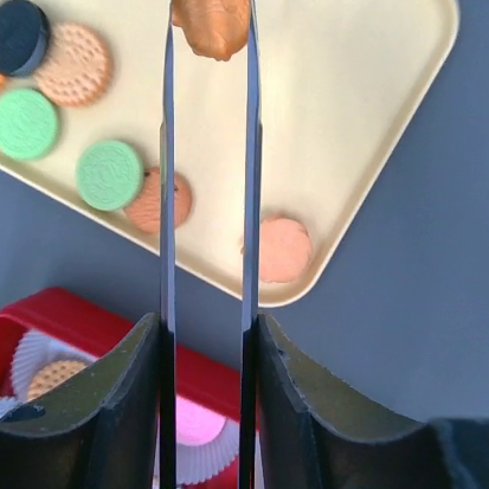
Query: I'd like to know the distance between the red box at (53, 313) and the brown-orange cookie at (75, 72).
[1] 6 inches [2] 13 inches [3] 21 inches [4] 9 inches
Result: [1]
Query: narrower than 3 inches, the brown-orange cookie at (75, 72)?
[1] Yes [2] No
Result: [1]
